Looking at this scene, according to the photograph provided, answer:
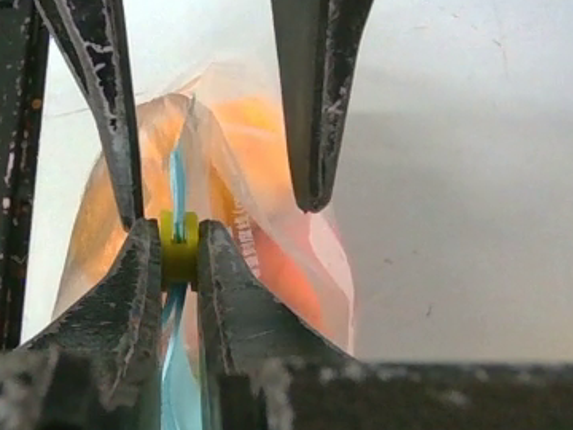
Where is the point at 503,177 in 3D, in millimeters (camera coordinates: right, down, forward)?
(138, -25, 468)

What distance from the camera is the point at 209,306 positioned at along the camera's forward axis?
0.098m

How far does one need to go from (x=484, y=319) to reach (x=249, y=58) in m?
0.220

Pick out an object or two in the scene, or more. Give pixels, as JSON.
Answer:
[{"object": "zipper", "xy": [174, 175]}]

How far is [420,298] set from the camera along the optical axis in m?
0.438

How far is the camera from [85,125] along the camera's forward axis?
1.386 feet

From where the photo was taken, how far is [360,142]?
0.454 m

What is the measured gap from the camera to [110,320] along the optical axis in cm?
8.9

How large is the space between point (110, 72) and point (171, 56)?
1.081 ft

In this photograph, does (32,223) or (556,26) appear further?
(556,26)

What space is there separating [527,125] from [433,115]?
64mm

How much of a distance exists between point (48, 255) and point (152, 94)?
0.122 meters

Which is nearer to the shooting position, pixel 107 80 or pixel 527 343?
pixel 107 80

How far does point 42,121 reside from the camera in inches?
16.42

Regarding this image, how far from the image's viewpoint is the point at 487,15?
494 millimetres

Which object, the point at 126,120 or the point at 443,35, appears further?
the point at 443,35

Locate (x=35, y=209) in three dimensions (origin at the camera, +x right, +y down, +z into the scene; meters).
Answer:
(-0.154, -0.003, 0.405)

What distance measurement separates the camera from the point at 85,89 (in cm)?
13.1
